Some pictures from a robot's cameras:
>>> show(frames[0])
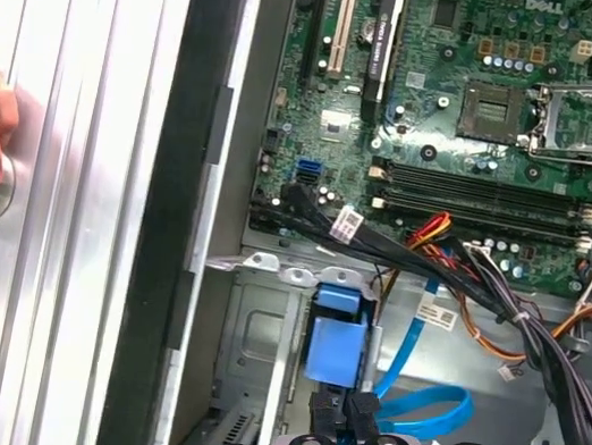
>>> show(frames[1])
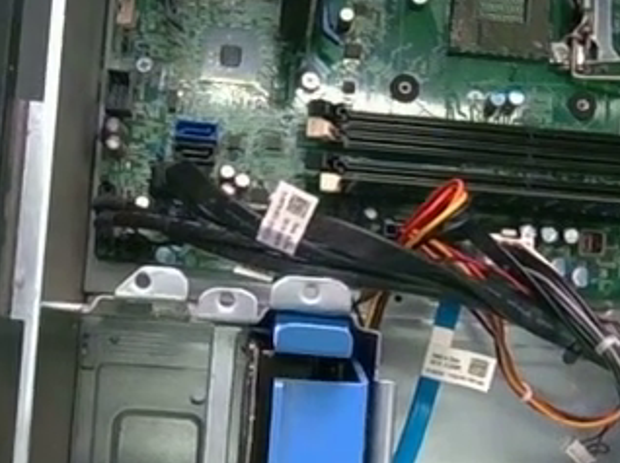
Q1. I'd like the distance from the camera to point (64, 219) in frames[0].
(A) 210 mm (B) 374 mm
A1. B

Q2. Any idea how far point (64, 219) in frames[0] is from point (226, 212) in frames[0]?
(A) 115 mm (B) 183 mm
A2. B

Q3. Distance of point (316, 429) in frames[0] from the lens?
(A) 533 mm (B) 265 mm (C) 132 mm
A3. C

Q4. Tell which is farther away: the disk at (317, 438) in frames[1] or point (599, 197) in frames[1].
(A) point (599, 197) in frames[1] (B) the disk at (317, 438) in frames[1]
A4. A

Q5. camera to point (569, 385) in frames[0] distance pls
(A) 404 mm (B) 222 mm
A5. B

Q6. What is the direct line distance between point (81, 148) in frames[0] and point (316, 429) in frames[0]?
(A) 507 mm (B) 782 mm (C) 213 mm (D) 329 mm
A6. D

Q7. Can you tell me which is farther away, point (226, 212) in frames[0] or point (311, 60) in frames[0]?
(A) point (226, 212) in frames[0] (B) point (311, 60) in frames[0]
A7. B

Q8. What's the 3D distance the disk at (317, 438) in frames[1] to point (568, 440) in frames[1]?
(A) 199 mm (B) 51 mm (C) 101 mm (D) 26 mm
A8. A

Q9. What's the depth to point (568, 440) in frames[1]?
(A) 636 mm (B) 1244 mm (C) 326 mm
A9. C

